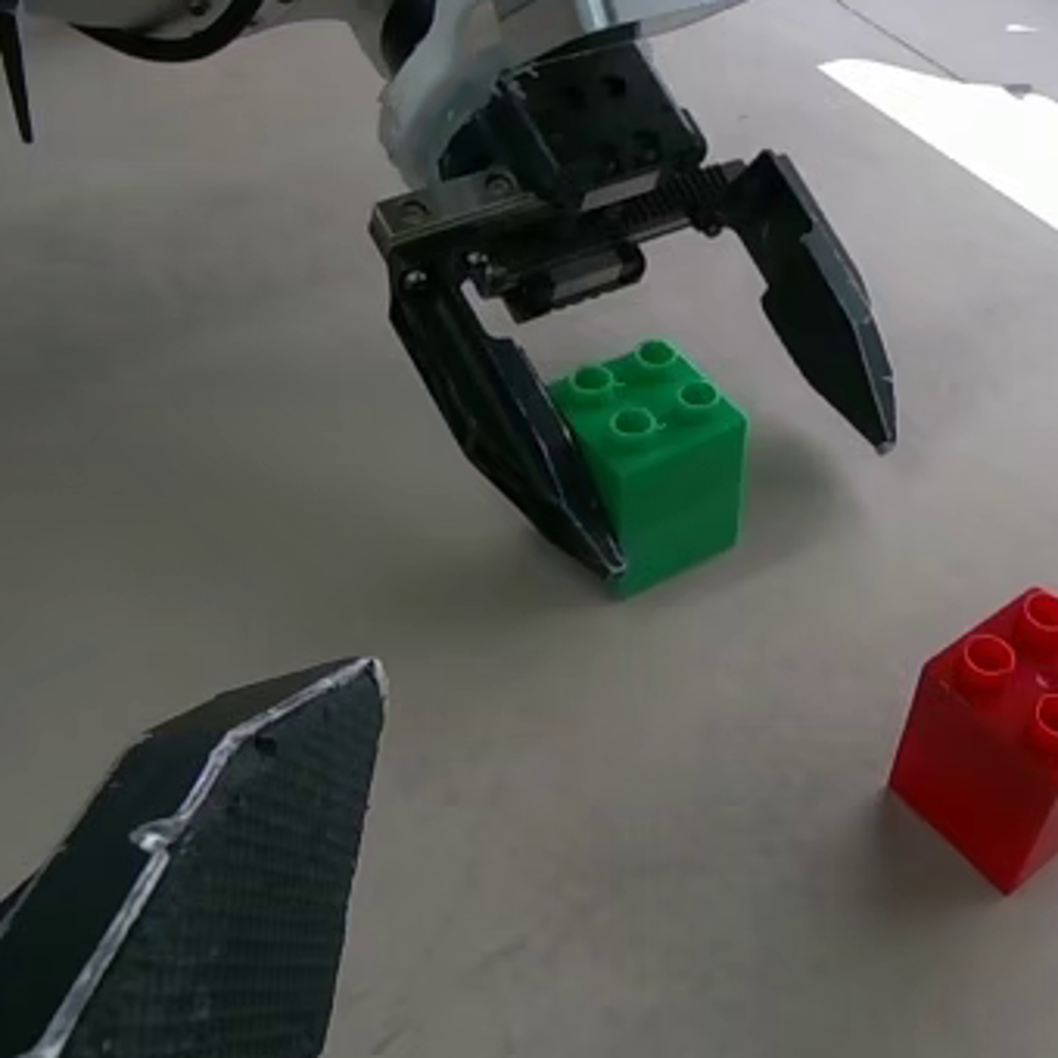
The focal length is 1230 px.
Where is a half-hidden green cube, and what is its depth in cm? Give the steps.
Position in the image: (658, 434)
Endpoints: (631, 352), (698, 560)
Apparent size = √((698 - 631)² + (560 - 352)²) = 219 px
Actual size ≈ 4.4 cm
Depth = focal length × actual size / apparent size = 1230 × 4.4 / 219 = 24.7 cm
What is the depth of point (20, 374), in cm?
28.5
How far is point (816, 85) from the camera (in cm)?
40.2
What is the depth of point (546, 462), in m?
0.233
